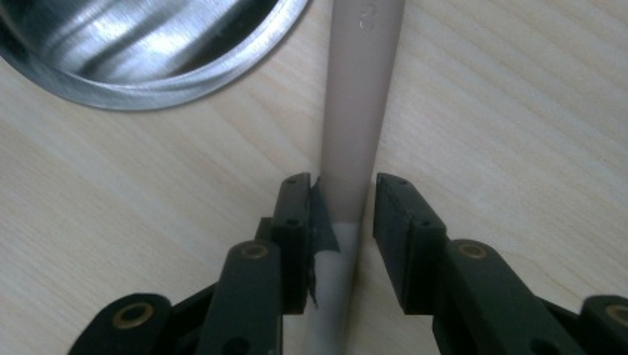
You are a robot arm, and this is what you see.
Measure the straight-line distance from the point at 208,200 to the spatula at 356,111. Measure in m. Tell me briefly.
The straight-line distance between the point at 208,200 and the spatula at 356,111 is 0.071m.
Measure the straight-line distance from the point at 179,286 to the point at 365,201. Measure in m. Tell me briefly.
The straight-line distance between the point at 179,286 and the point at 365,201 is 0.083m.
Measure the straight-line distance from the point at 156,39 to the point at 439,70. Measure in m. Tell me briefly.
The straight-line distance between the point at 156,39 and the point at 439,70 is 0.110m.
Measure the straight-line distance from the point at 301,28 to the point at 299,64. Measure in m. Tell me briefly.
The straight-line distance between the point at 301,28 and the point at 299,64 is 0.014m.
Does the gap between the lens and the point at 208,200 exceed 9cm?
yes
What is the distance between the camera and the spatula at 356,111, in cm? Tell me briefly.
The distance between the lens and the spatula at 356,111 is 8.8cm.
